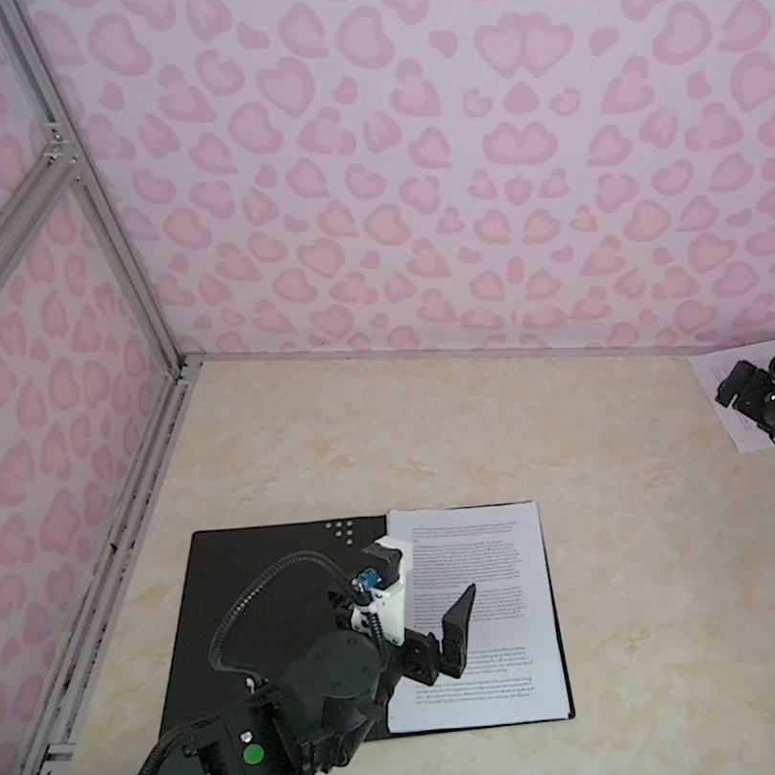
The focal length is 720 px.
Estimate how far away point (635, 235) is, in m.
1.10
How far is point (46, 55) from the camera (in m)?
0.88
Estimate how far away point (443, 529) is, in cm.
101.2
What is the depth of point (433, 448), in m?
1.11
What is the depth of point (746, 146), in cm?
98.7
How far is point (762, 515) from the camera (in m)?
1.03
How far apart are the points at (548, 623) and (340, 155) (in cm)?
69.1
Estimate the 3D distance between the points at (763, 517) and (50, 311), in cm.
101.8
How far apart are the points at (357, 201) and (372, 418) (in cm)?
33.3
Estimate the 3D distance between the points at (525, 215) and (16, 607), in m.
0.85
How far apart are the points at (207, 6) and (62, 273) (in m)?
0.40
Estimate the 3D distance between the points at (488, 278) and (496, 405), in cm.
20.6
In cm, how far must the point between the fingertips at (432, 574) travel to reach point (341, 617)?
11.0
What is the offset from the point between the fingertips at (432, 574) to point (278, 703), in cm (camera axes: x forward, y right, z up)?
-16.4, -11.5, -6.8
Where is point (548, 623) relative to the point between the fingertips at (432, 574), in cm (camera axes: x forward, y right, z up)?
17.4, 13.8, -10.1
